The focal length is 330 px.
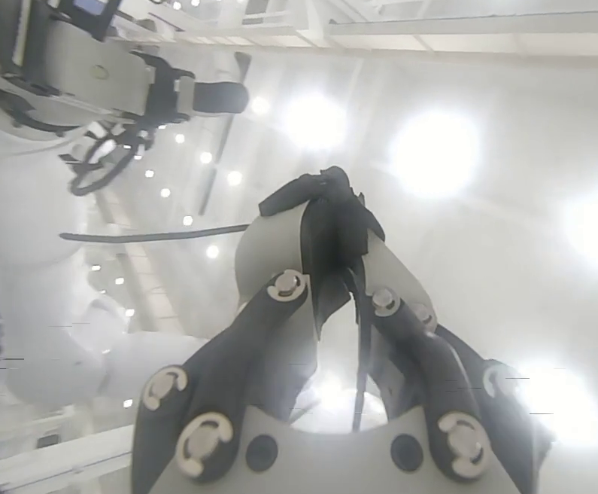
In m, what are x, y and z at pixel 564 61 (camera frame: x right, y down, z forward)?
(3.645, -2.548, 3.899)

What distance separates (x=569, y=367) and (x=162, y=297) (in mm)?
6670

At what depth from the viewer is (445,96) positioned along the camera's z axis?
15.510 ft

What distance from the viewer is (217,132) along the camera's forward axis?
22.355 feet

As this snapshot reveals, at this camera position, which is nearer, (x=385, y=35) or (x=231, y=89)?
(x=231, y=89)

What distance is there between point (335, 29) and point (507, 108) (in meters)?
3.16

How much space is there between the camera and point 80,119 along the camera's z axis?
245mm

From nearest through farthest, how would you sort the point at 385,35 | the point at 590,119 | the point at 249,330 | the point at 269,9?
the point at 249,330 < the point at 590,119 < the point at 385,35 < the point at 269,9

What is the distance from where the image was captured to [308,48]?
19.948ft

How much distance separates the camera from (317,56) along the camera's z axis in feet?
19.30

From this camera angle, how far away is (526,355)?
4.50 meters

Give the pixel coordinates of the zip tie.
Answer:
(158, 237)

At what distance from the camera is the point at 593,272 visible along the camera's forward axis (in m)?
3.99

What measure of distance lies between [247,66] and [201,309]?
489.9 centimetres

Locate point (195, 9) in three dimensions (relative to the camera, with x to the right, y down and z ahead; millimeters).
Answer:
(-1974, -4721, 6484)

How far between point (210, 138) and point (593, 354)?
723.0 centimetres

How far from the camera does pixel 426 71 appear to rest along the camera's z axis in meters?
4.87

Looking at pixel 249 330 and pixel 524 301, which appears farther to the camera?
pixel 524 301
